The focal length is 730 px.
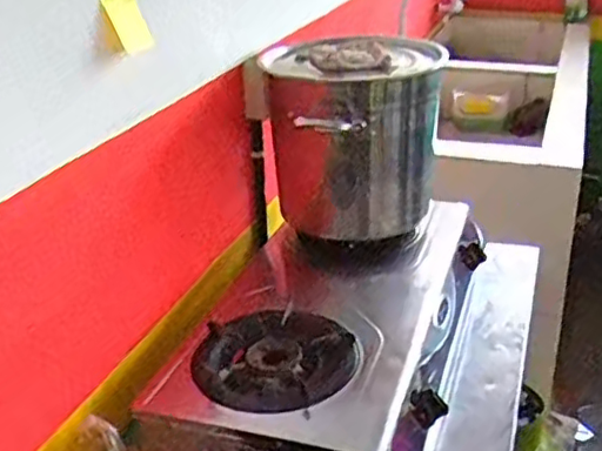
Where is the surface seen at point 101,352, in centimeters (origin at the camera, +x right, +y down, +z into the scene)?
(-37.2, 23.8, 137.7)

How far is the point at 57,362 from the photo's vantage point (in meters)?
1.356

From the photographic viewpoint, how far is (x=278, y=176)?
4.179ft

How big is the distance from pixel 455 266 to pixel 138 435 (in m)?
0.584

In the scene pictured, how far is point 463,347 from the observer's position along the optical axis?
1107mm

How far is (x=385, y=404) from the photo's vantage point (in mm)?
911

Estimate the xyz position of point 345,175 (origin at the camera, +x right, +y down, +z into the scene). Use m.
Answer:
(0.071, -0.081, 1.183)

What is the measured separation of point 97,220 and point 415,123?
0.597 m

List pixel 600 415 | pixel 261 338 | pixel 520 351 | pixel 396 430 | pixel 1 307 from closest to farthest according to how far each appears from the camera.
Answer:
pixel 396 430
pixel 261 338
pixel 520 351
pixel 1 307
pixel 600 415

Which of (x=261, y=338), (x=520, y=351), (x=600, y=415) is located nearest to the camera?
(x=261, y=338)

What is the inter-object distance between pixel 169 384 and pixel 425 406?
0.326 m

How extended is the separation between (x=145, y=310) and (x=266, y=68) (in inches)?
20.61

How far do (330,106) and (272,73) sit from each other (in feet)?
0.356

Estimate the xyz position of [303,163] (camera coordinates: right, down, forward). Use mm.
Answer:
(5, -101, 1196)

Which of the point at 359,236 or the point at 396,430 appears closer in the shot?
the point at 396,430

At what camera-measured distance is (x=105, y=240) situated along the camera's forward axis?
4.436 ft

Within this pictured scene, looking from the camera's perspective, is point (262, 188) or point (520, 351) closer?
point (520, 351)

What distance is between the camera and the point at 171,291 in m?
1.406

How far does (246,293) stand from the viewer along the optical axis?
1366 millimetres

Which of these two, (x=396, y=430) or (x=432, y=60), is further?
(x=432, y=60)

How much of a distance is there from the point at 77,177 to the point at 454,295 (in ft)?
2.238

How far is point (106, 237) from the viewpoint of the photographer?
4.426 feet

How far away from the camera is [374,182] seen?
3.957ft
